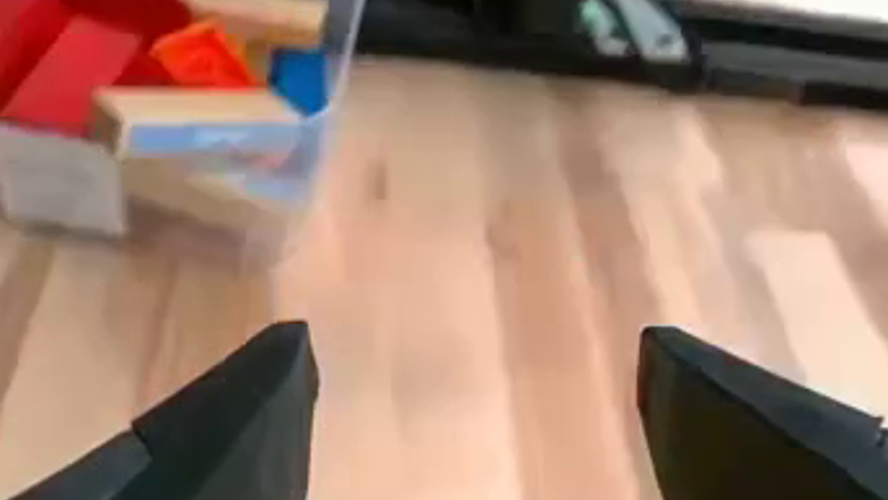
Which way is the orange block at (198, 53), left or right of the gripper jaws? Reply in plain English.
left
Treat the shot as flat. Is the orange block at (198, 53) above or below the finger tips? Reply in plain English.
In the shot, the orange block at (198, 53) is above the finger tips.
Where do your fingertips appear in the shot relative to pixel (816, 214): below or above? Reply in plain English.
In the shot, the fingertips are below pixel (816, 214).
